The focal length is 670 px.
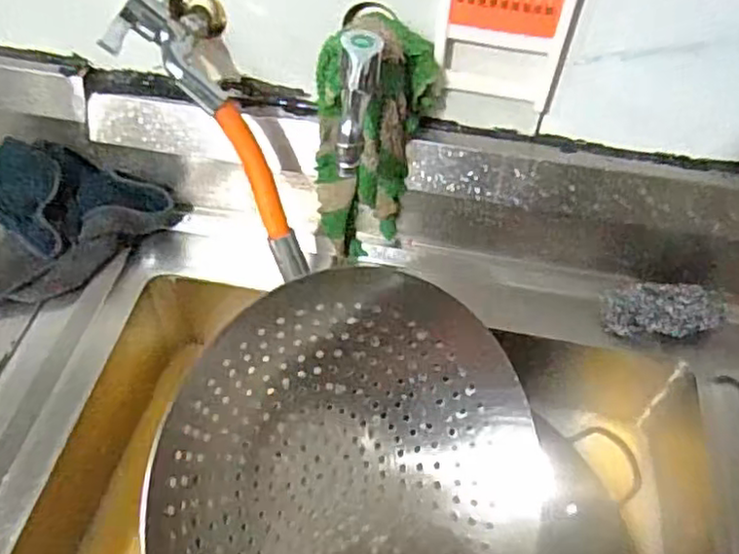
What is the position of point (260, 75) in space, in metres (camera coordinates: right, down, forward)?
(-0.098, -0.182, 0.607)

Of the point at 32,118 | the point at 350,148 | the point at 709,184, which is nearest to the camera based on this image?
the point at 350,148

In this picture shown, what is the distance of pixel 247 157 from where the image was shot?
1.821 feet

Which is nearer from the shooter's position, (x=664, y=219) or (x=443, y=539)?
(x=443, y=539)

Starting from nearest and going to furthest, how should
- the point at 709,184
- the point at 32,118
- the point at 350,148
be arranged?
the point at 350,148
the point at 709,184
the point at 32,118

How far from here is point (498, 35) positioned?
20.34 inches

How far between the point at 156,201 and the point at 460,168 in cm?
31.3

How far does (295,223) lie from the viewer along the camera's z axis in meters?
0.72

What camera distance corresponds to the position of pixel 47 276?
0.64 m

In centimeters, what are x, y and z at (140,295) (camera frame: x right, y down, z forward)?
(-22.1, 1.8, 64.9)

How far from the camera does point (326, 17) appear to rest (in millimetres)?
578

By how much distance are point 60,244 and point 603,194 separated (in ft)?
1.67

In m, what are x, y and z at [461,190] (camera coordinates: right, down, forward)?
(0.084, -0.079, 0.613)

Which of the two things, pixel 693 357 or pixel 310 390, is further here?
pixel 693 357

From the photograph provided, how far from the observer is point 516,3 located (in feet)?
1.62

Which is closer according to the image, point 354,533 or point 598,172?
point 354,533

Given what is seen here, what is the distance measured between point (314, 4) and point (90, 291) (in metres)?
0.34

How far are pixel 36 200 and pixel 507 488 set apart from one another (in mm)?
509

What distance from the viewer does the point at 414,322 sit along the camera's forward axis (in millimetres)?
521

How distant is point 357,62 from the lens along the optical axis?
0.45m

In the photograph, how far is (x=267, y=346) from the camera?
0.46m

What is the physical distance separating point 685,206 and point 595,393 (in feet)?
1.07

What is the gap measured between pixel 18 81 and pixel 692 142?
63.7 centimetres
